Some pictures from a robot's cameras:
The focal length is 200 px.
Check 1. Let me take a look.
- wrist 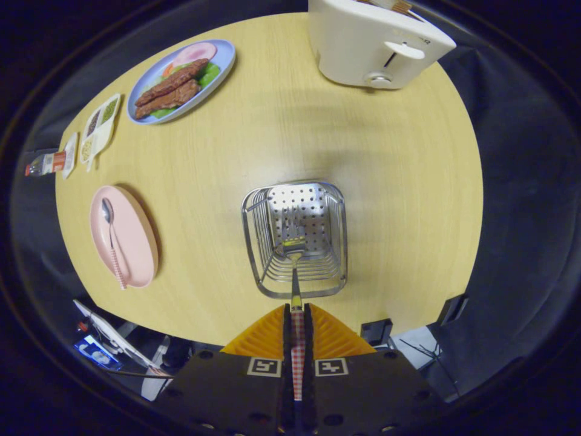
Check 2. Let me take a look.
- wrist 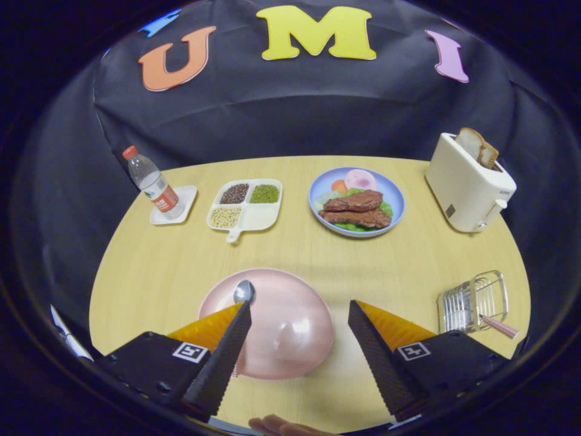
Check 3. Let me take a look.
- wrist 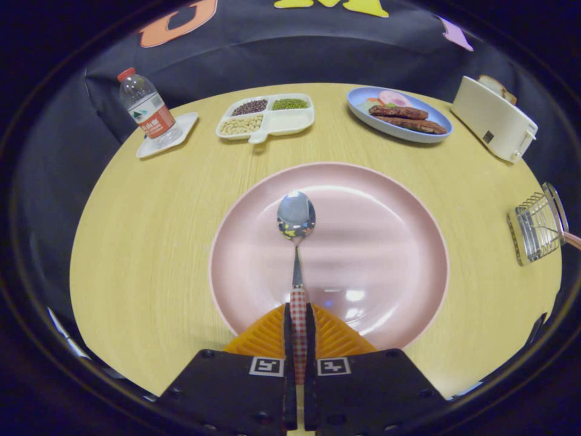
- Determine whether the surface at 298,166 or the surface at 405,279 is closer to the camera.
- the surface at 405,279
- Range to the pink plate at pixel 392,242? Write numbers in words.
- sixteen centimetres
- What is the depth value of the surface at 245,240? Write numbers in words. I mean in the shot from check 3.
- seventeen centimetres
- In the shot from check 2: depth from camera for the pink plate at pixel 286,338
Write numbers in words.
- twenty-three centimetres
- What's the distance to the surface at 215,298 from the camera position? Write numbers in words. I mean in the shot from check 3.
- twelve centimetres
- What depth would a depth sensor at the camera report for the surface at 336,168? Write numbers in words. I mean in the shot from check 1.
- twenty-two centimetres
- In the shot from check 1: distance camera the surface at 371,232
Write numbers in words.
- twenty-three centimetres
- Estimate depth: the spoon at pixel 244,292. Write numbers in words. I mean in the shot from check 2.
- twenty-eight centimetres
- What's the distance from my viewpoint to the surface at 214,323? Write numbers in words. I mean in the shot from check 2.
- ten centimetres
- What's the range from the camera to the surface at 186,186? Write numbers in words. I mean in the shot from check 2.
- fifty centimetres
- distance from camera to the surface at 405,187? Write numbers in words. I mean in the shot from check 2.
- forty-two centimetres
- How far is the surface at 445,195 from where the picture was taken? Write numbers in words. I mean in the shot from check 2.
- thirty-three centimetres
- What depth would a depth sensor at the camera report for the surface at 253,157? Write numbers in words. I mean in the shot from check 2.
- sixty-eight centimetres
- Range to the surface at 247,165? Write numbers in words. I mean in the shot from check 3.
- twenty-four centimetres
